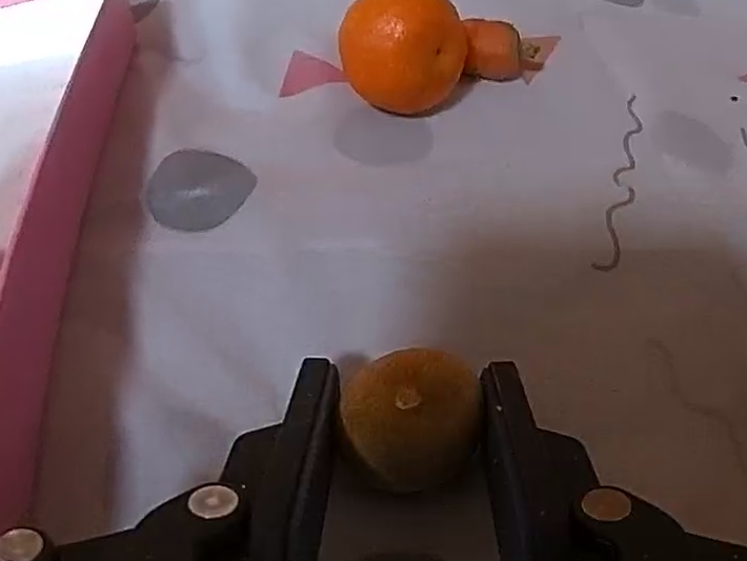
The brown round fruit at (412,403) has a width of 1 in.
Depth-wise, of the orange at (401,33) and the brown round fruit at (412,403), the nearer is the brown round fruit.
